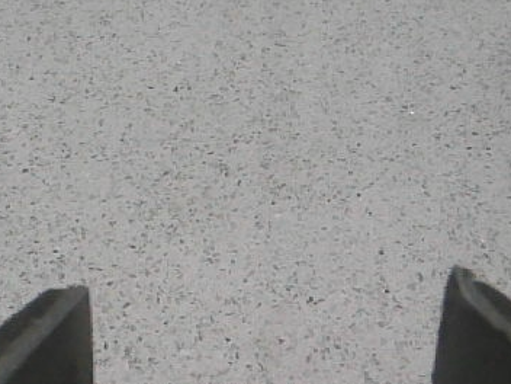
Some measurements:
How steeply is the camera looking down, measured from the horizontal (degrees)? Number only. 52
